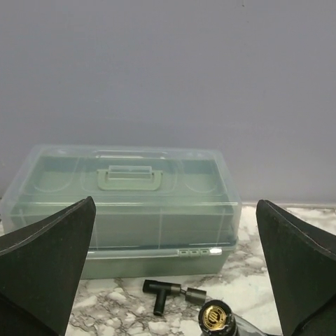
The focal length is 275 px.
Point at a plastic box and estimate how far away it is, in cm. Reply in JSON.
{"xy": [123, 209], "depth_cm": 45.4}
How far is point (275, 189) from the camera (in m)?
0.797
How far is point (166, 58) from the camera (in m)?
0.560
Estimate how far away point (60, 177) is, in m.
0.480
